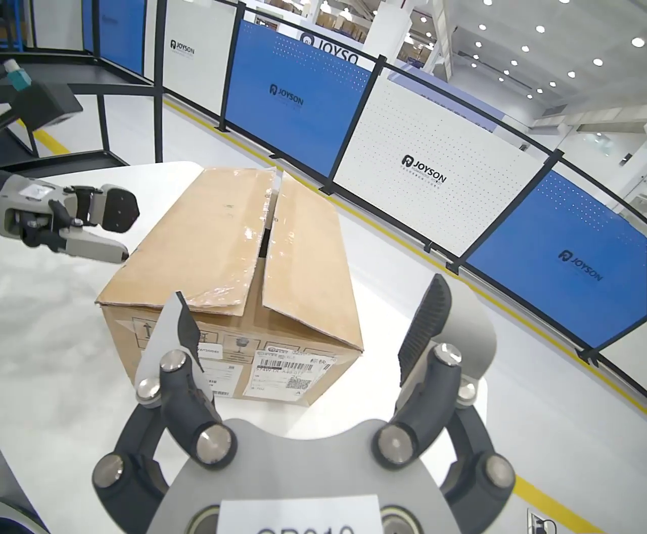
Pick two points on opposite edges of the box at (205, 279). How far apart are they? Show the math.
Actual size ≈ 24.0 cm
Edge pixels: (117, 271), (352, 293)
Size in the image = sqrt((352 - 117)^2 + (293 - 271)^2) = 236 px
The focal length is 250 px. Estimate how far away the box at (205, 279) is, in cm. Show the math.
Distance from the camera = focal length * actual size / size in the image = 250 * 24.0 / 236 = 25.4 cm
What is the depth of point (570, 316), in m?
2.034
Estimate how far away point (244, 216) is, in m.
0.313
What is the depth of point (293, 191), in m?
0.408
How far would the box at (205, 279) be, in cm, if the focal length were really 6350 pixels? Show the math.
Distance from the camera = focal length * actual size / size in the image = 6350 * 24.0 / 236 = 645.8 cm
